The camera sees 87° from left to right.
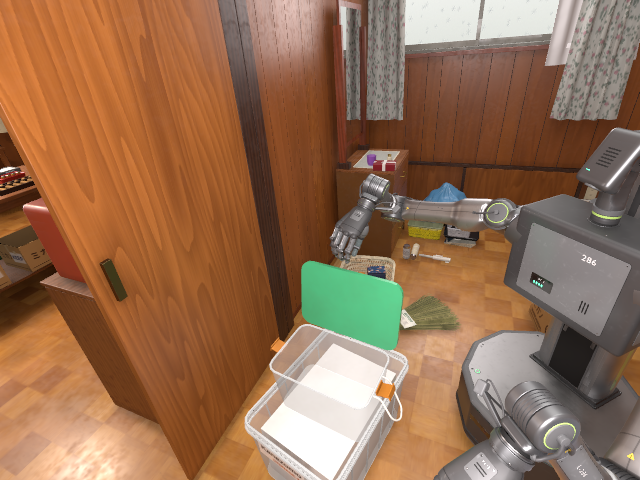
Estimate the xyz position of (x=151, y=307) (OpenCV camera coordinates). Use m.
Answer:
(-0.497, 0.199, 0.995)

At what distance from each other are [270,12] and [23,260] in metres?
2.34

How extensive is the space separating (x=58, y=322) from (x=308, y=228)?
67.41 inches

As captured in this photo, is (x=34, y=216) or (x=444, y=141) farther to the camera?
(x=444, y=141)

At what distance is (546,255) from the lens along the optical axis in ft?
3.15

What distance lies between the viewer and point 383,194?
3.642ft

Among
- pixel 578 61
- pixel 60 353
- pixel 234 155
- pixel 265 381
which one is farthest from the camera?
pixel 578 61

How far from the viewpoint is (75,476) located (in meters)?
1.33

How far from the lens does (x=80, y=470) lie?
1.35 meters

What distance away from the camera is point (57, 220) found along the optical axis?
0.74 m

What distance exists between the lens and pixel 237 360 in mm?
1460

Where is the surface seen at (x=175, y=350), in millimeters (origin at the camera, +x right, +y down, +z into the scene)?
(-475, 363, 1109)

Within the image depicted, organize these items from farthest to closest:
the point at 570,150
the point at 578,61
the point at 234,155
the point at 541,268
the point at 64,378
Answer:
the point at 570,150
the point at 578,61
the point at 64,378
the point at 234,155
the point at 541,268

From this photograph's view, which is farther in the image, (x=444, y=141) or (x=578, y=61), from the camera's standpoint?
(x=444, y=141)

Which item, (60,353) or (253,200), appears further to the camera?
(60,353)

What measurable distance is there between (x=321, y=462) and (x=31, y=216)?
1241 millimetres

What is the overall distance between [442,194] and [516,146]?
2.105ft

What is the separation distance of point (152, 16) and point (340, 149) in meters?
1.46

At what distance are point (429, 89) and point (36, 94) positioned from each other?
2603 mm

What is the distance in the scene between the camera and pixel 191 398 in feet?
3.98

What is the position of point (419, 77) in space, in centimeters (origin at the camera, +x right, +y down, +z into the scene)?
(77.9, -127.2, 263.9)

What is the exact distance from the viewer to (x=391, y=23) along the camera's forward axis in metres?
2.44

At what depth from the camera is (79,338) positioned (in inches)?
53.93
